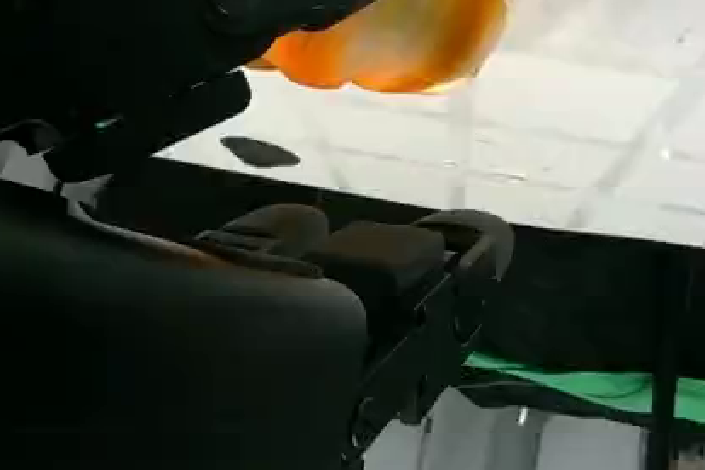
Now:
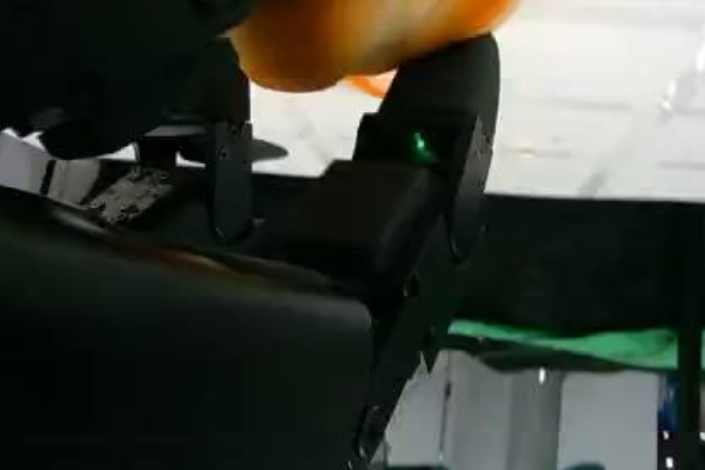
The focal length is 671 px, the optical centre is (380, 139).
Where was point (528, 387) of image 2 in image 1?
[508, 427]
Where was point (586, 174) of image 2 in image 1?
[572, 206]
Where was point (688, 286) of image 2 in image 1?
[668, 332]
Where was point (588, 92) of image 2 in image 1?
[572, 126]
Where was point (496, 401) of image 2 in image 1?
[474, 437]
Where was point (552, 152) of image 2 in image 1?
[541, 181]
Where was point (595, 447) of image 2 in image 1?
out of view
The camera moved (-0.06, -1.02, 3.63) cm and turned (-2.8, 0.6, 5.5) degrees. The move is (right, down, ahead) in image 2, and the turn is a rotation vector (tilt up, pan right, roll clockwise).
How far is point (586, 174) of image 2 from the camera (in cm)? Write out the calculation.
In image 1: (572, 206)
Lens distortion: small
With the camera's turn undone = (572, 206) rotated by (2.8, -0.6, -5.5) degrees = (568, 155)
Shift in y = 155 - 174 = -19 px
Pixels from centre = 155 - 139 = 16 px
Depth = (focal length * move down - pixels from centre * move ahead) / shift = (671 * (-1.02) - 16 * 3.63) / (-19) = (-684.42 - 58.08) / (-19) = -742.5 / (-19) = 39.1 cm
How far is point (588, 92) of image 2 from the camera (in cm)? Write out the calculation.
In image 1: (572, 126)
Lens distortion: small
With the camera's turn undone = (572, 126) rotated by (2.8, -0.6, -5.5) degrees = (561, 75)
Shift in x = 561 - 588 = -27 px
Pixels from centre = 561 - 380 = 181 px
Depth = (focal length * move right - pixels from centre * move ahead) / shift = (671 * (-0.06) - 181 * 3.63) / (-27) = (-40.26 - 657.03) / (-27) = -697.29 / (-27) = 25.8 cm
